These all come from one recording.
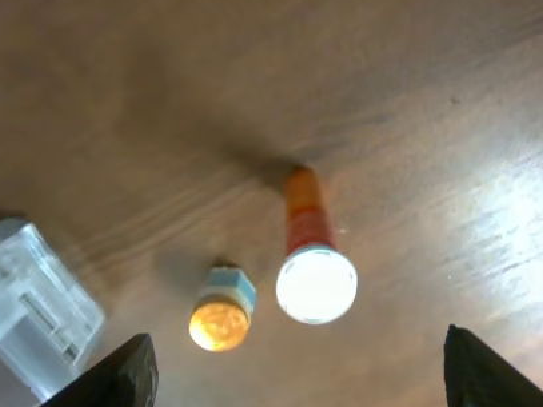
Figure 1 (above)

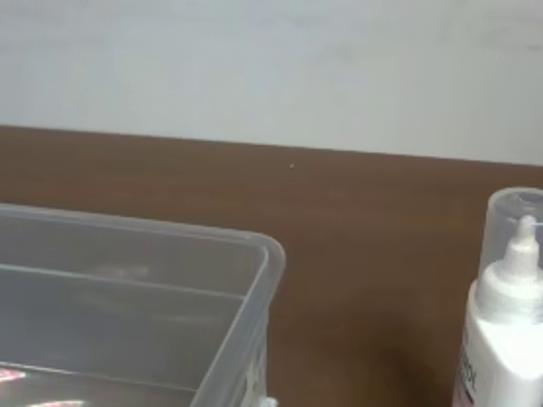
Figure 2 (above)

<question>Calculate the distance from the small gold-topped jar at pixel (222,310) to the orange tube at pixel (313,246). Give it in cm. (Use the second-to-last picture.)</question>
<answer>12.5 cm</answer>
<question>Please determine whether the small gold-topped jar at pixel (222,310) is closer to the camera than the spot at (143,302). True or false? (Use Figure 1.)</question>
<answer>True</answer>
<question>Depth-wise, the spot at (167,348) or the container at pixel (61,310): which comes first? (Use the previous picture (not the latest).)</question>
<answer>The container at pixel (61,310)</answer>
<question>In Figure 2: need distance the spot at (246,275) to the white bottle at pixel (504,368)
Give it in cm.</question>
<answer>12.4 cm</answer>
